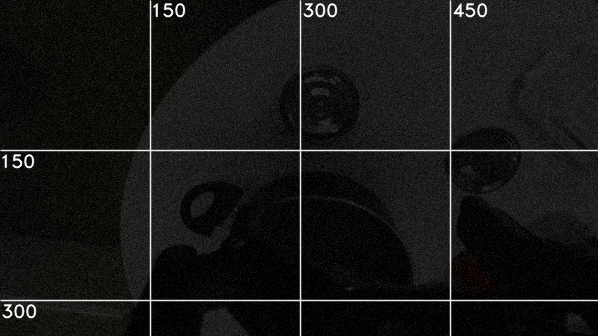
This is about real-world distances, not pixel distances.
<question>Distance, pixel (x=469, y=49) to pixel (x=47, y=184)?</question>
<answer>163.2 cm</answer>
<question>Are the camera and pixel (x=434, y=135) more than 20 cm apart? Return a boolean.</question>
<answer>True</answer>
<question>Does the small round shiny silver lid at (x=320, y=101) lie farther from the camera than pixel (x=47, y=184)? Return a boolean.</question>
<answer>False</answer>
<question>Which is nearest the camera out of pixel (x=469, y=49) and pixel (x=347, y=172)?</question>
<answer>Pixel (x=469, y=49)</answer>
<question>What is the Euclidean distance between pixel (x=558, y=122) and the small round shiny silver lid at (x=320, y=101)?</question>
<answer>27.9 cm</answer>
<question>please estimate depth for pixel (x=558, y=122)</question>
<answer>40.1 cm</answer>
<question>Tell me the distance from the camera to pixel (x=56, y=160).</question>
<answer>139.5 cm</answer>
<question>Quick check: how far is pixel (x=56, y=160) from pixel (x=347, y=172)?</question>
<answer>139.0 cm</answer>
